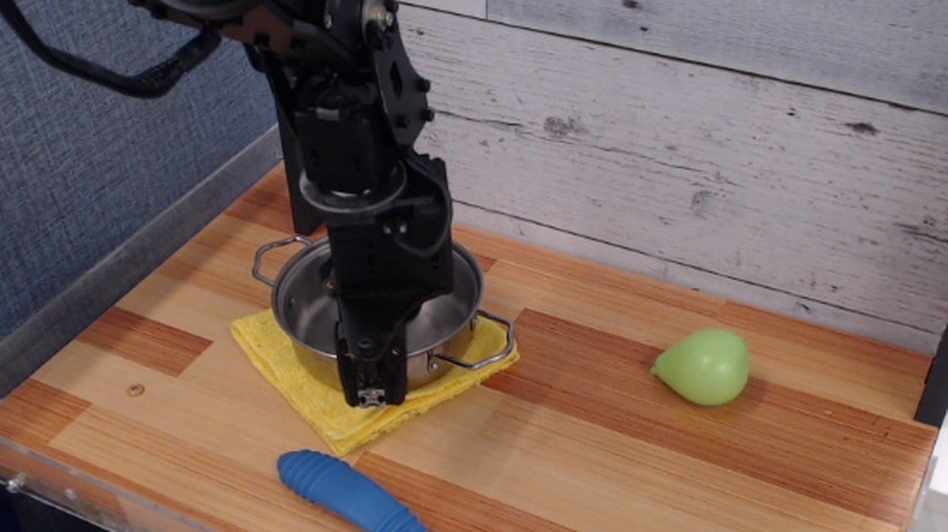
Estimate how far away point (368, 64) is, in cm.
34.6
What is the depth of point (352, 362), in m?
0.425
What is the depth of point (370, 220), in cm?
39.1
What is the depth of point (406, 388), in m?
0.442
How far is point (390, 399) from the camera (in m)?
0.455
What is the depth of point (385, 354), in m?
0.423
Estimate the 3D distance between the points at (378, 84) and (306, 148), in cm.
4.2
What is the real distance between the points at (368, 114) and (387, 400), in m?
0.137
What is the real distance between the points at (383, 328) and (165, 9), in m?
0.141
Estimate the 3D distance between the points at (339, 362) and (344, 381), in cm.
1.1
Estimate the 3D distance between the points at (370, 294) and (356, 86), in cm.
8.2
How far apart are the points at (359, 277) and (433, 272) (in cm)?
2.9
